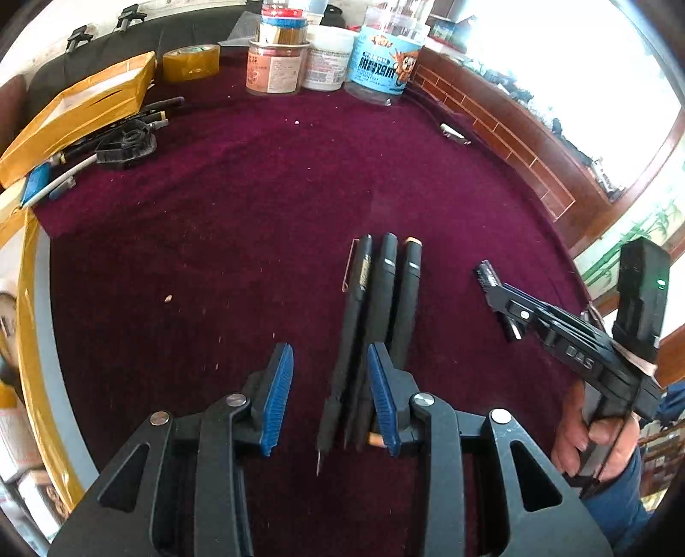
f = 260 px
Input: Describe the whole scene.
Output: A table covered in maroon cloth has three slim dark pen-like objects lying together in front of an open gripper with blue pads. Containers stand at the back, with a roll of tape, cables and yellow-edged items to the left. On the right, a hand holds a black device, with a bright window and brickwork behind.
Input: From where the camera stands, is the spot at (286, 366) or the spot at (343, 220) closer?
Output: The spot at (286, 366) is in front.
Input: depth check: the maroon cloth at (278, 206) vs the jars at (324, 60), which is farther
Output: The jars.
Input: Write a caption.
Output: A gripper reaches toward slim dark pen-like items on a maroon-covered table.
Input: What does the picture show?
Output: A gripper with blue-padded jaws is open over a maroon cloth, near three dark pen-like objects lying side by side.
